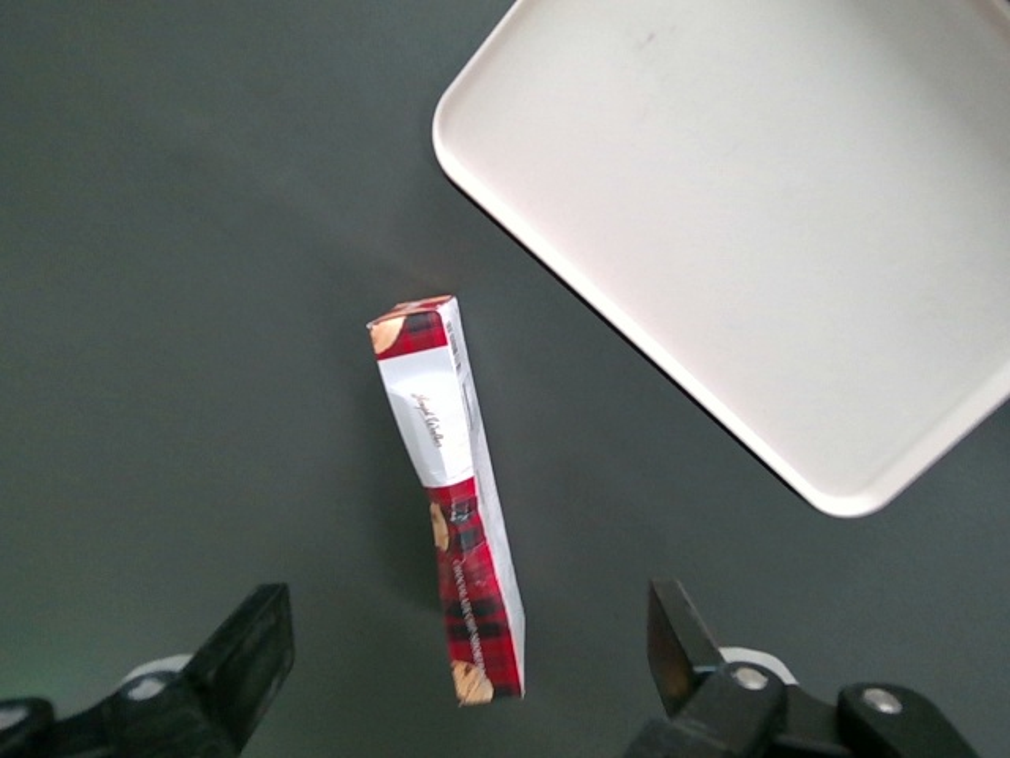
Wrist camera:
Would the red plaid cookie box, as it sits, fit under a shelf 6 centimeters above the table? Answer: No
